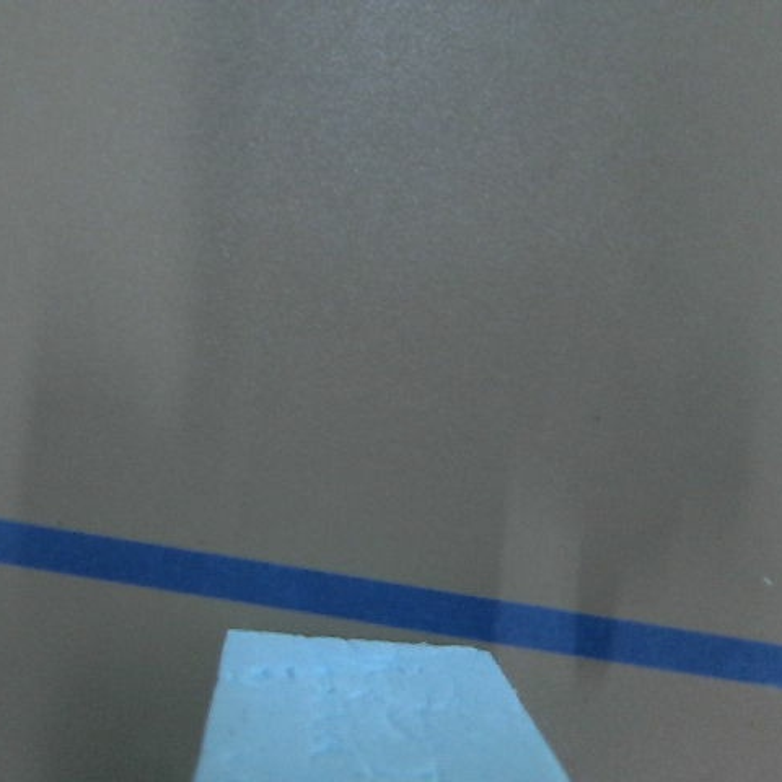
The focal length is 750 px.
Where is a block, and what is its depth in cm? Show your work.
Location: (308, 709)
Edge pixels: (212, 706), (522, 706)
Size in pixels = 522 - 212 = 310 px
True size ≈ 5.7 cm
Depth = focal length * true size / size in pixels = 750 * 5.7 / 310 = 13.8 cm
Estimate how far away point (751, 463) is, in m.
0.166
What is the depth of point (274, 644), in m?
0.159
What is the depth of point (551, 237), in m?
0.161
